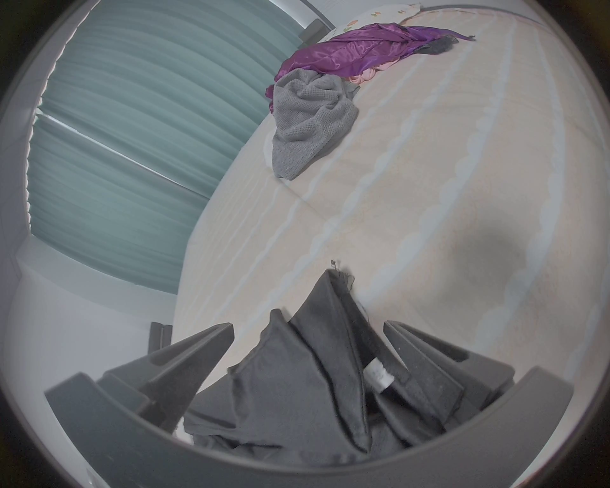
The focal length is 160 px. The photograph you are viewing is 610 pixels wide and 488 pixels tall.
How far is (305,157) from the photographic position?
22.9cm

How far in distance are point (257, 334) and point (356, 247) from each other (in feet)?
0.53

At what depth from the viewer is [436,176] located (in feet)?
0.36

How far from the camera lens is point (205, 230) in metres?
0.72

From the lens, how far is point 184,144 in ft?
3.44

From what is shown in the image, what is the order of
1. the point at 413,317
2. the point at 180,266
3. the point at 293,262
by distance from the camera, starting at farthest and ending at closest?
1. the point at 180,266
2. the point at 293,262
3. the point at 413,317

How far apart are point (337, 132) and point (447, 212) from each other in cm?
17.8

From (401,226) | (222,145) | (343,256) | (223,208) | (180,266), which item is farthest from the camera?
(180,266)

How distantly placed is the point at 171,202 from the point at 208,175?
1.582 ft

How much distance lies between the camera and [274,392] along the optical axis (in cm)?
13.5

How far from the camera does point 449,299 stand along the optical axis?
0.268 ft

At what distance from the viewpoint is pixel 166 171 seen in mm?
1116

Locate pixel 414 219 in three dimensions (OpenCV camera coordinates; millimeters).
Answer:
(87, -19, 116)

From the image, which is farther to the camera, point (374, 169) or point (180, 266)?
point (180, 266)

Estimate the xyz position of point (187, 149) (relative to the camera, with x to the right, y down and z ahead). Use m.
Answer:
(-0.981, -0.795, 1.085)

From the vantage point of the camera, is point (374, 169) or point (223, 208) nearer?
point (374, 169)

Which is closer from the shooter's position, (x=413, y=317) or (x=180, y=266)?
(x=413, y=317)

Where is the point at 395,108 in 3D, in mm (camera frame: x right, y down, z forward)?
(119, -179, 162)

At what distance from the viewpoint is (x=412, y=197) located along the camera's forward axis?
0.399 ft

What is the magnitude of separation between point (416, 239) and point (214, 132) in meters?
1.57

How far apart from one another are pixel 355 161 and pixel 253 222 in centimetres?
22.0

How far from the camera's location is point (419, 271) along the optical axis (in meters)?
0.10

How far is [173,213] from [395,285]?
1922mm
